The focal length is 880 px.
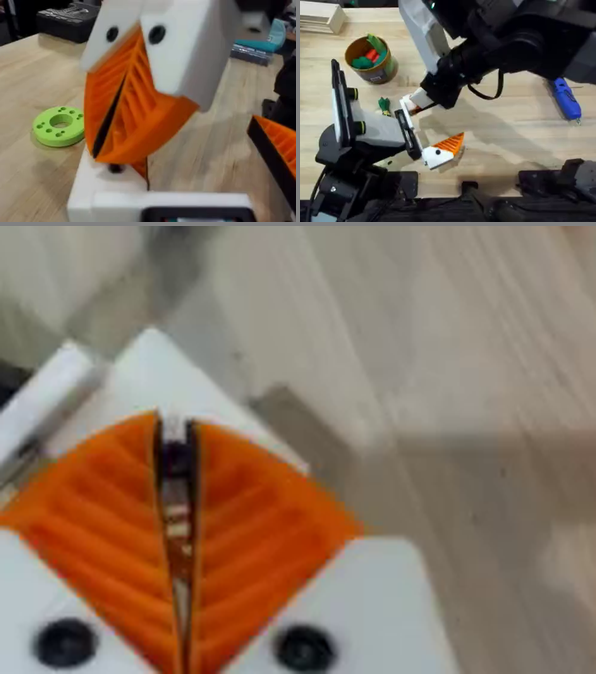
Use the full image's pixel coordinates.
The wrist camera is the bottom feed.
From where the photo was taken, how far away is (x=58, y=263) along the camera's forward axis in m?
0.387

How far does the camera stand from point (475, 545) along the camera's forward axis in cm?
36.6

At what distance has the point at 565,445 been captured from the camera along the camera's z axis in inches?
14.23

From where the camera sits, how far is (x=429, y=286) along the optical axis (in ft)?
1.206

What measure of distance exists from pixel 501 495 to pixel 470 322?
0.070 metres

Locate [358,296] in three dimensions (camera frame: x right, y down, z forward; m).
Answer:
(0.024, -0.064, 0.371)

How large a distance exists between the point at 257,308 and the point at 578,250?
12.8 cm

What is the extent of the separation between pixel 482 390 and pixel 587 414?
0.131 ft

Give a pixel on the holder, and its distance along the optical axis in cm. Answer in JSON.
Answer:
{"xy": [156, 380], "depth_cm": 20.2}

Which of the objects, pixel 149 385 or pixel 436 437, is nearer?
pixel 149 385

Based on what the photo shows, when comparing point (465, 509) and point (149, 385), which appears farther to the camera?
point (465, 509)

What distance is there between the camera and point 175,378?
8.09 inches

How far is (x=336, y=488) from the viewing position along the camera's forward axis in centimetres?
37.4

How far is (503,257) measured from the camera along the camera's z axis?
1.194ft

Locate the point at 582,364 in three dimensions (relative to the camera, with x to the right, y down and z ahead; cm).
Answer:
(10.9, -3.4, 36.1)

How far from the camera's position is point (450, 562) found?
1.204 feet

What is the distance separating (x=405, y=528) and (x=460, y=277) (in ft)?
0.342
